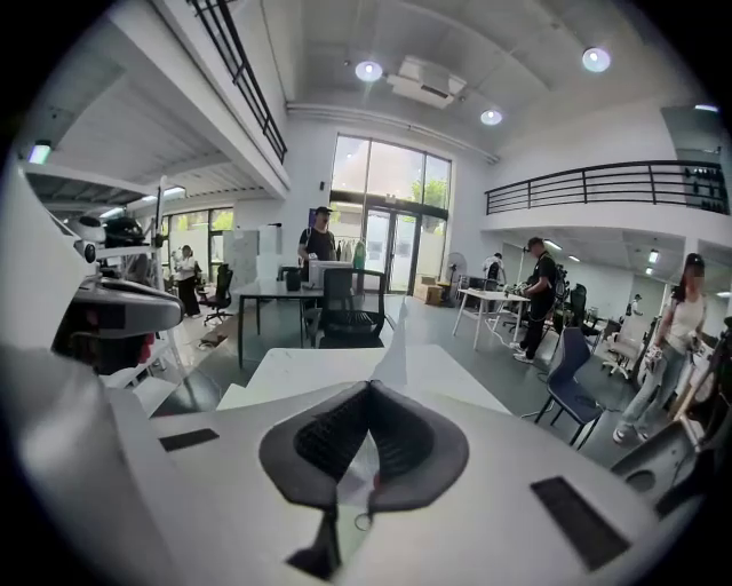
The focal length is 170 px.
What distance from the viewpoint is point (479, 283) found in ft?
17.472

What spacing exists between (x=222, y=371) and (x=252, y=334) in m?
0.948

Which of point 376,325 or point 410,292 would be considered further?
point 410,292

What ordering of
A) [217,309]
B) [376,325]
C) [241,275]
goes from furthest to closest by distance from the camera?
[241,275]
[217,309]
[376,325]

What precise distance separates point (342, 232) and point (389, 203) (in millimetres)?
1765

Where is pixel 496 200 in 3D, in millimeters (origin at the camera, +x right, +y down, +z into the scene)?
(4438, -3314, 4893)

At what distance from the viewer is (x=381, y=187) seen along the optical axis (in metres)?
4.934

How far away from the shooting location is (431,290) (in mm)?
5196

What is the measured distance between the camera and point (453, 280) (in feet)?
17.782

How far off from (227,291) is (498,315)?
5.517 meters

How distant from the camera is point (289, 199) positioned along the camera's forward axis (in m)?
4.215

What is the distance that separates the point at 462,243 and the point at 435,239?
3.260 feet

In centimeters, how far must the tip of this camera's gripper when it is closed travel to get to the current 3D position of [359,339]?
141.8

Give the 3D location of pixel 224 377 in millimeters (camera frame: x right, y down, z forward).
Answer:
(-1602, 903, 1449)

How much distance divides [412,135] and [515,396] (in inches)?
273.65

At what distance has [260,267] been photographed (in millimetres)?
3918

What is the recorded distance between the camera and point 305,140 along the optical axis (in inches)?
152.62

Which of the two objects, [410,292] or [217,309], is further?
[410,292]

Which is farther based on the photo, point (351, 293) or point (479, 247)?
point (479, 247)

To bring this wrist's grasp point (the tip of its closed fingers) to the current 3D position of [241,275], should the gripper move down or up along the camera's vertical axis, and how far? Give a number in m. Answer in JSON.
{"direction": "up", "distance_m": 0.554}

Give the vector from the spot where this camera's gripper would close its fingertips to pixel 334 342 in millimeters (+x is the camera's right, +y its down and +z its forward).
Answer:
(-299, 349, 1285)

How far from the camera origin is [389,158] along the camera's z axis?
15.530 ft

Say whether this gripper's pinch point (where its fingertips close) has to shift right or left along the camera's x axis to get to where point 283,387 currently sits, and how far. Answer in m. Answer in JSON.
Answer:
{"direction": "left", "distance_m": 0.268}

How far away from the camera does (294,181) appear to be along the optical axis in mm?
4124

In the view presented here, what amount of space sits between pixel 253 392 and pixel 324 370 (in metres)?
0.244

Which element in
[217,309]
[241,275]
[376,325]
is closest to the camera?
[376,325]

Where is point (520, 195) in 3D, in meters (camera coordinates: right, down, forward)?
(4.659, -3.099, 3.940)
